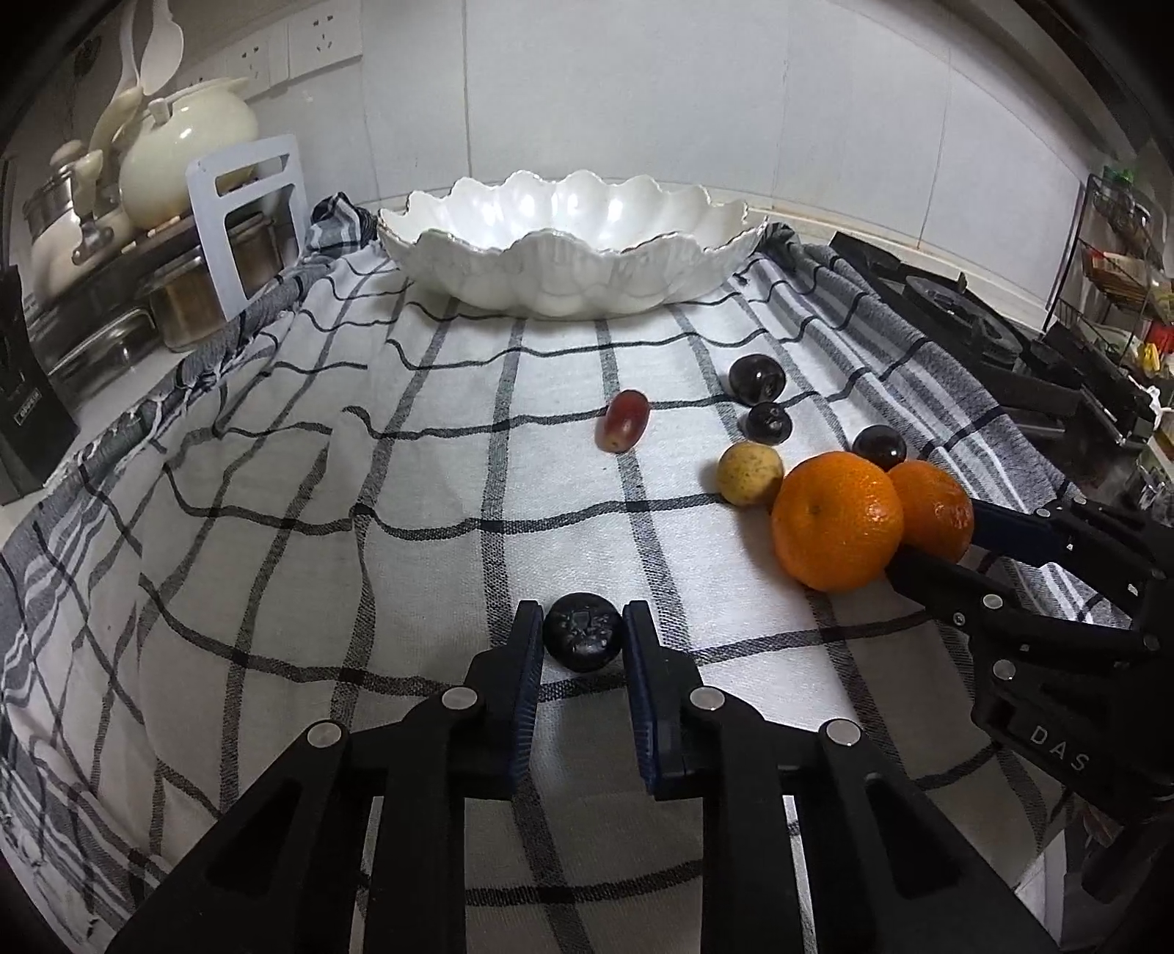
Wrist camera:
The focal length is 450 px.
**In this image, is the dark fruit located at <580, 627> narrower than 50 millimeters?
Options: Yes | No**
Yes

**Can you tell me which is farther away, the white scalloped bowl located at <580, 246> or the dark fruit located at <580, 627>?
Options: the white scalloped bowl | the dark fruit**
the white scalloped bowl

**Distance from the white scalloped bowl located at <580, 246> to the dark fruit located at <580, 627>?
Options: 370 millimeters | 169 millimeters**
169 millimeters

